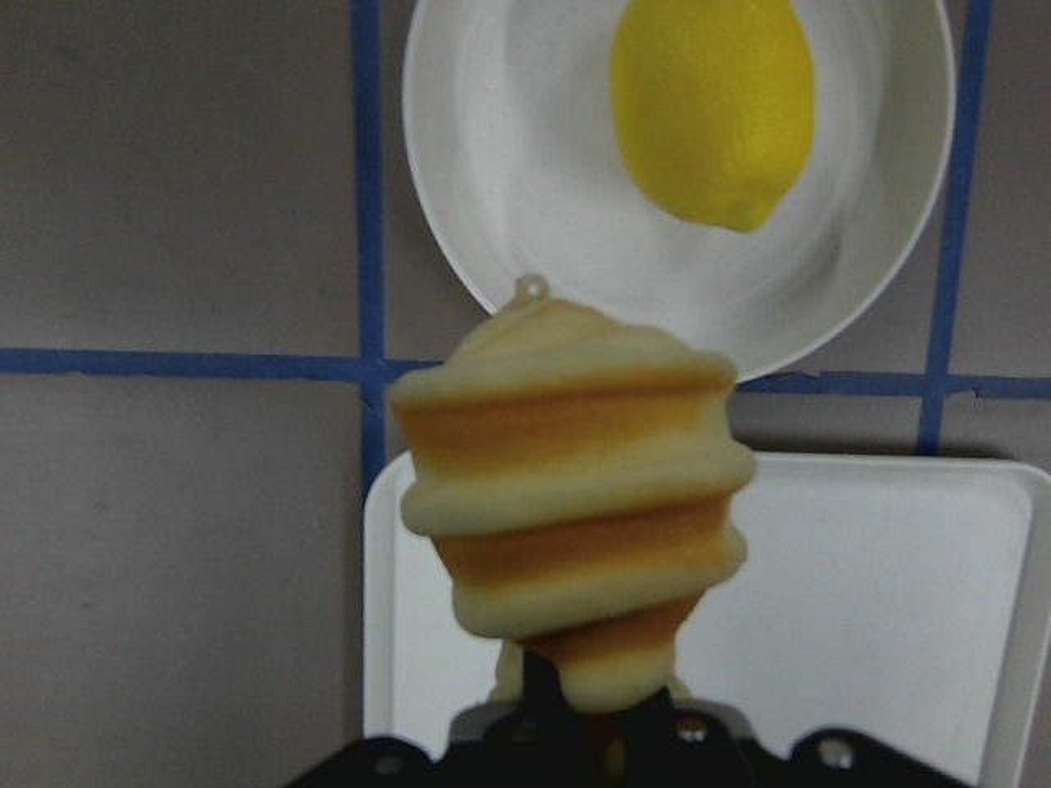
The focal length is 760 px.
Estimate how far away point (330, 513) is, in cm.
32.4
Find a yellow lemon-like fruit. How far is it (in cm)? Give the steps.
Pixel: (716, 97)
Opposite edges: (613, 116), (813, 116)
Apparent size = 813 - 613 = 200 px
Physical size ≈ 6.4 cm
Distance from the camera = focal length * physical size / apparent size = 760 * 6.4 / 200 = 24.3 cm
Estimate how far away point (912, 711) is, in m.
0.361
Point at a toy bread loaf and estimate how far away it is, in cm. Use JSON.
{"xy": [567, 509], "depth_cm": 12.3}
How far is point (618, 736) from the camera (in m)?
0.125
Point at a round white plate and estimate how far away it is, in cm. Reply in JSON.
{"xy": [493, 164], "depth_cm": 29.1}
